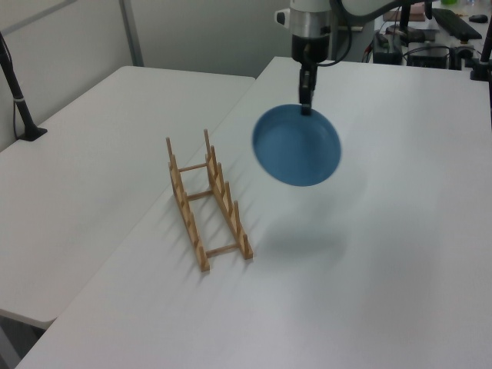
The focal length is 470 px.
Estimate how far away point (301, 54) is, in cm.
93.1
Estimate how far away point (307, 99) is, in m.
0.988
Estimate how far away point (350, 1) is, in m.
0.763
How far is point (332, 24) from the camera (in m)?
0.906
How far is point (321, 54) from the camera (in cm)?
93.1
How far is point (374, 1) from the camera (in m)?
0.758
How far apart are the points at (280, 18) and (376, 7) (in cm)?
23.9
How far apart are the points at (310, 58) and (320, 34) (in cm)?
5.3
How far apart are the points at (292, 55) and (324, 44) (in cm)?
6.8
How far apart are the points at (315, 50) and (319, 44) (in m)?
0.012
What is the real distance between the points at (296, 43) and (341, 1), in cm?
17.1
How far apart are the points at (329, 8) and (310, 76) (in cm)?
13.5
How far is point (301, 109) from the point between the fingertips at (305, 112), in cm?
1.7
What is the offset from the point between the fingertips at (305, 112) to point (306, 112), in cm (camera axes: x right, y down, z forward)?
-0.1, 0.3, -1.9
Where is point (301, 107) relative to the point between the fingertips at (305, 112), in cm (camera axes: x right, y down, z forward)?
-1.1, -0.9, -1.6
